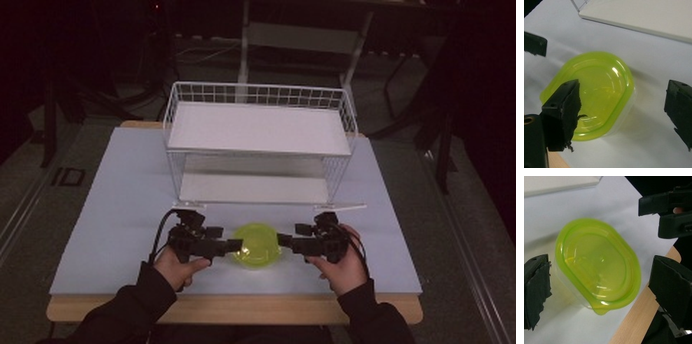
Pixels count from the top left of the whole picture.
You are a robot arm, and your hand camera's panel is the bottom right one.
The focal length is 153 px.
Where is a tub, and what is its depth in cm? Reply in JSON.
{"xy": [599, 267], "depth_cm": 15.9}
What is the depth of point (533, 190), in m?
0.226
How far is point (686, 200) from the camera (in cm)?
19.9
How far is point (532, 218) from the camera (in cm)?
21.5
